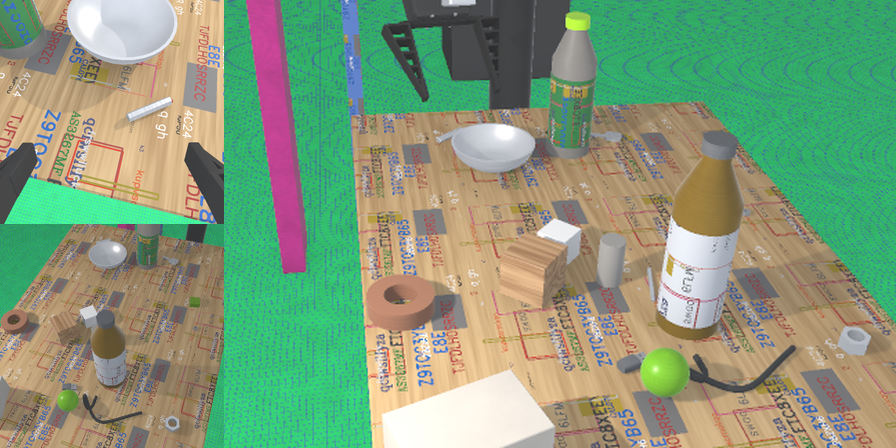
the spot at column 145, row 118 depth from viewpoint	0.164 m.
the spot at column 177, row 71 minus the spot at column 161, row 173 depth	0.041 m.
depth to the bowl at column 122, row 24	0.204 m.
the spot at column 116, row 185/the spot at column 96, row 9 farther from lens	The spot at column 96, row 9.
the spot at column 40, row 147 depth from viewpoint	0.150 m.
